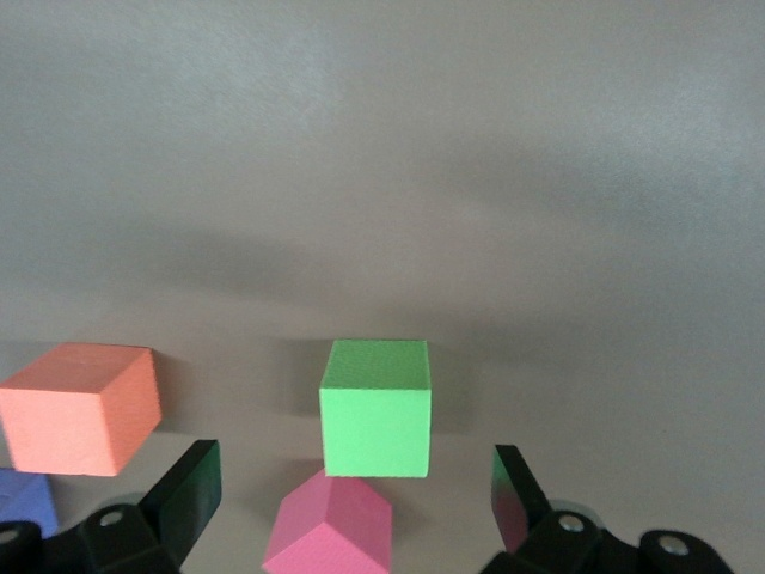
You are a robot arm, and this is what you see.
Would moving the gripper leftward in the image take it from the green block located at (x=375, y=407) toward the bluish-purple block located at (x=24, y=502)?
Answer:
yes
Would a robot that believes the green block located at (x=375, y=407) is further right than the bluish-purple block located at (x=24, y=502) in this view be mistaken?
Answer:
no
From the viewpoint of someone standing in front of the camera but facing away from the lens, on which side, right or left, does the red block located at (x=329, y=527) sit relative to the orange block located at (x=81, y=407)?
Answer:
right
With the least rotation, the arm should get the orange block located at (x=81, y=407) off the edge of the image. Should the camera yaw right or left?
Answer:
right
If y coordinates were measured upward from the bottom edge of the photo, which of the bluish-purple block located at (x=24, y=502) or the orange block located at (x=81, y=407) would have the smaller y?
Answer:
the bluish-purple block
